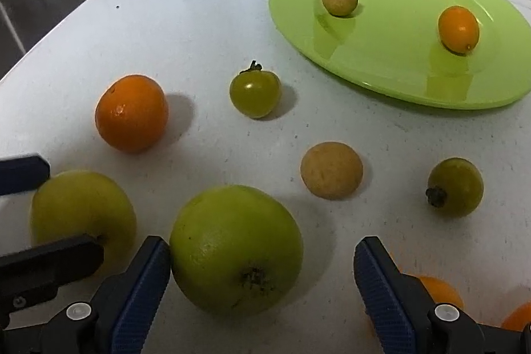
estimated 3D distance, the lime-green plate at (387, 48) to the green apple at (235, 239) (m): 0.180
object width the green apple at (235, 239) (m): 0.045
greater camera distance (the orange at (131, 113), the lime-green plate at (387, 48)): lime-green plate
